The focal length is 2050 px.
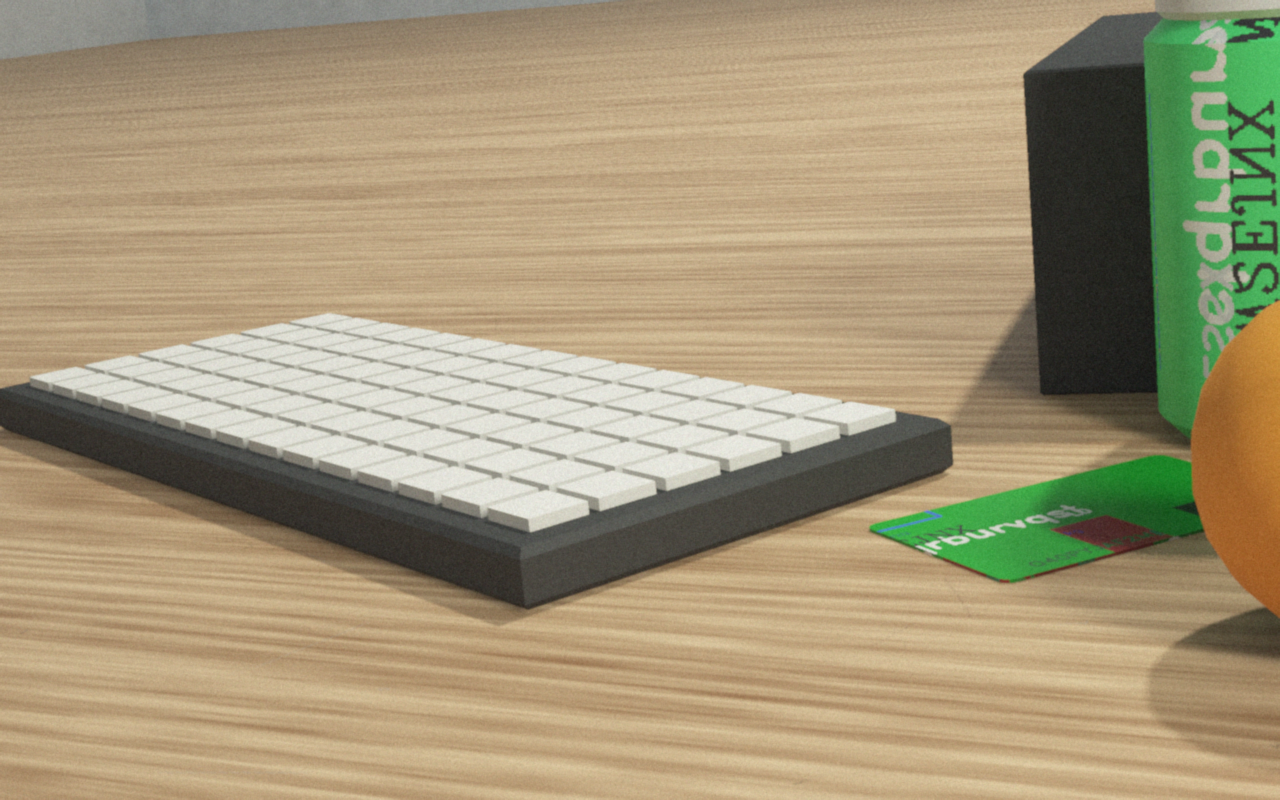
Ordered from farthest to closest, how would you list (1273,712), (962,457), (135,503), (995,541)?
1. (135,503)
2. (962,457)
3. (995,541)
4. (1273,712)

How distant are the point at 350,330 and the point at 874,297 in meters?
0.193

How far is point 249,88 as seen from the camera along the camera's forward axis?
2486 mm

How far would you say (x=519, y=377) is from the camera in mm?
588

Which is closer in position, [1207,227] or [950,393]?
[1207,227]

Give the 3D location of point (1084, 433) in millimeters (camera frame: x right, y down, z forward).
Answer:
(115, 9, 533)

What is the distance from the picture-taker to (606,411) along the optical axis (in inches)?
21.07

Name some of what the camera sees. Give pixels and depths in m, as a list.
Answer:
- card [1058,520]: 0.459 m

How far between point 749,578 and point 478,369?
0.184 meters

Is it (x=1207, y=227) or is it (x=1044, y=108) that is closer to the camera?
(x=1207, y=227)

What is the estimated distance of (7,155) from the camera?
5.951ft

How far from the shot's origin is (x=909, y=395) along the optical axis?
0.594m

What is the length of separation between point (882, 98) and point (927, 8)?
1327mm

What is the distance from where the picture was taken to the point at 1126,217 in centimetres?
55.9

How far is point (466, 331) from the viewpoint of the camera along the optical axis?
29.97 inches

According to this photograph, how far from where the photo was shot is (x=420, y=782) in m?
0.350

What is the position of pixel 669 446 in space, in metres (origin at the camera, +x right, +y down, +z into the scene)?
(0.007, 0.011, 0.493)

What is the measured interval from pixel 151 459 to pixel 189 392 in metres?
0.044
